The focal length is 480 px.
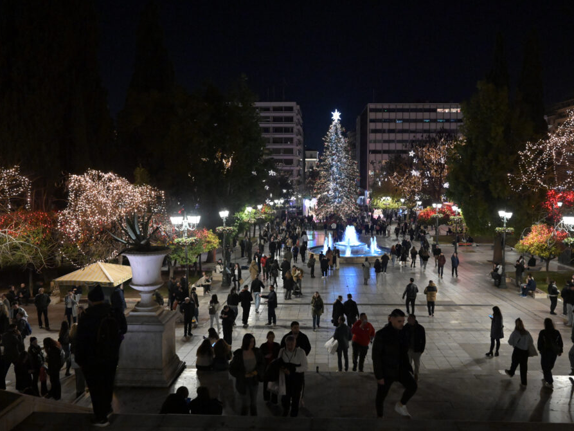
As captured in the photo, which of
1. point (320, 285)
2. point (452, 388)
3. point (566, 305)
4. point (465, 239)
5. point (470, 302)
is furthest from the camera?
point (465, 239)

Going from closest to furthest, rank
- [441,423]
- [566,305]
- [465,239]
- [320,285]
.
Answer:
[441,423] < [566,305] < [320,285] < [465,239]

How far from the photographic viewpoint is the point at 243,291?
1472cm

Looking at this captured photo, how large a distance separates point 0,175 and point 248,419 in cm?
2329

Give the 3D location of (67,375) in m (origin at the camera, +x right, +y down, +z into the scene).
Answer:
(-4.71, 3.45, 10.66)

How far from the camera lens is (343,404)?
772 centimetres

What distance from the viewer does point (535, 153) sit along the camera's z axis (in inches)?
952

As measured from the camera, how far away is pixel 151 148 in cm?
3193

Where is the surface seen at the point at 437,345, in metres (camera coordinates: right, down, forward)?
(3.93, 3.39, 12.61)

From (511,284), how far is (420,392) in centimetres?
1539

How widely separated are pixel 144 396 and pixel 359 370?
14.0ft

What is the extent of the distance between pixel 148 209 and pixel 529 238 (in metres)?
18.2

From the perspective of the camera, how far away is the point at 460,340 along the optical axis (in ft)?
43.0

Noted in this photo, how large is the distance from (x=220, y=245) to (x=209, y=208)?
2544mm

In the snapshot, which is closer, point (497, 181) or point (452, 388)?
point (452, 388)

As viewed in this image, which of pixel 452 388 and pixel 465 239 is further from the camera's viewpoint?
pixel 465 239

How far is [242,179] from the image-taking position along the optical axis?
32.8 m

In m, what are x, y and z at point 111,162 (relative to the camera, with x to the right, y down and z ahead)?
(-11.23, -3.41, 31.21)

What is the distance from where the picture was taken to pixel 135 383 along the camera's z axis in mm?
8461

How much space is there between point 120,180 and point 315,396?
2002cm

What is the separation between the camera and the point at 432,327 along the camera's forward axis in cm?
1458

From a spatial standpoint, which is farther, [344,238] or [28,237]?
[344,238]

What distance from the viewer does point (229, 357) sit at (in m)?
9.06
